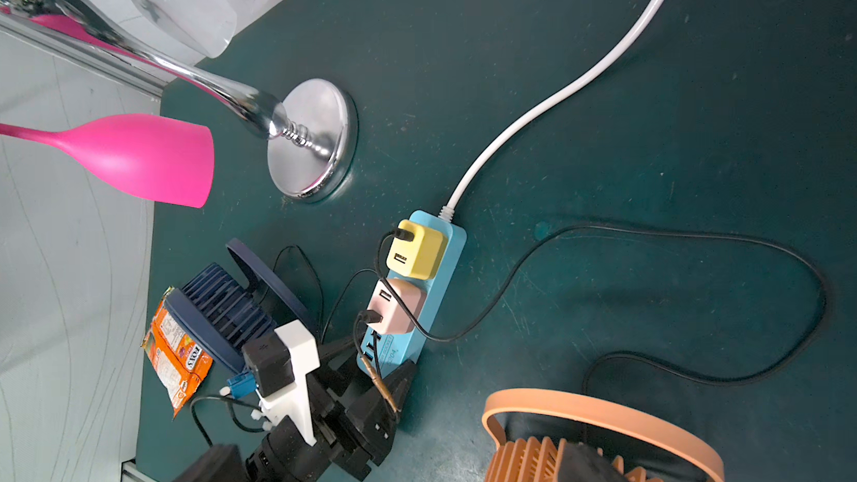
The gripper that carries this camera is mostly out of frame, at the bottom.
Looking at the image, how far left or right of the fingertips is the light-blue power strip (mm)? Answer in JSON. Positive means right. Answer: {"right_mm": 12}
how far is the yellow plug in front of gripper along the direction its pointing
Give it in mm. Answer in JSON. Answer: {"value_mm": 203}
Please report the left/right offset of the yellow plug from the gripper. Give it in mm. Answer in JSON. Positive means right. Answer: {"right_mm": 22}
